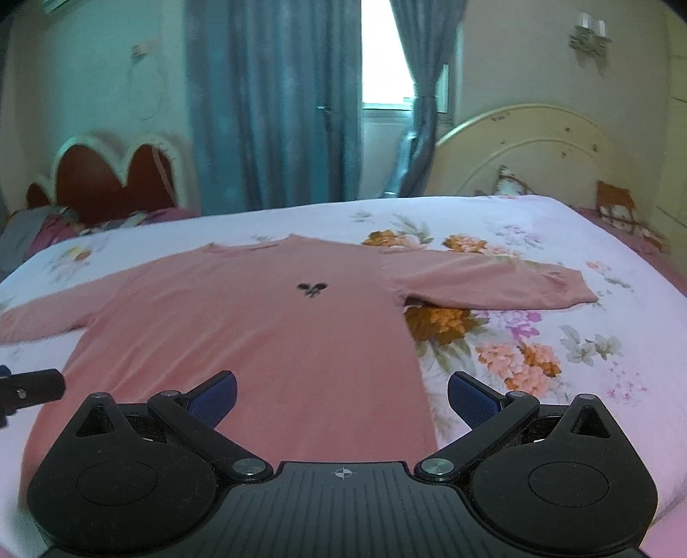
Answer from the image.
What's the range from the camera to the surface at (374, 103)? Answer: 136.9 cm
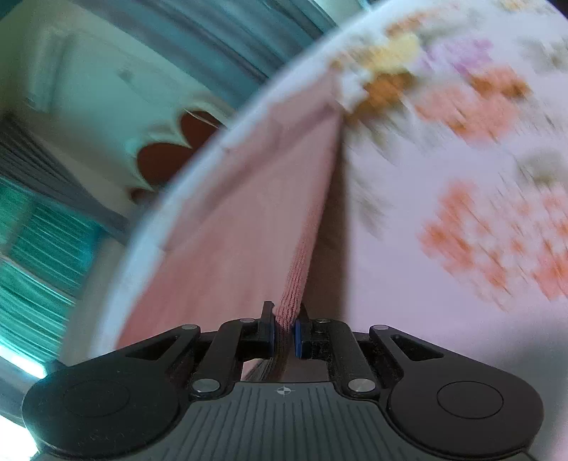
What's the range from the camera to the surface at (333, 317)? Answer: 18.5 cm
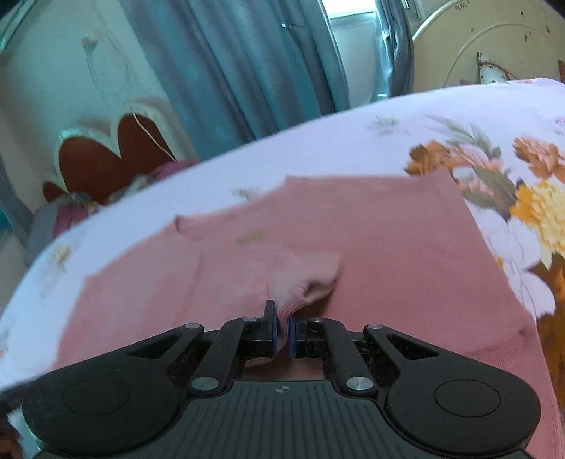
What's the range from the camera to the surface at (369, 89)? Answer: 108.3 cm
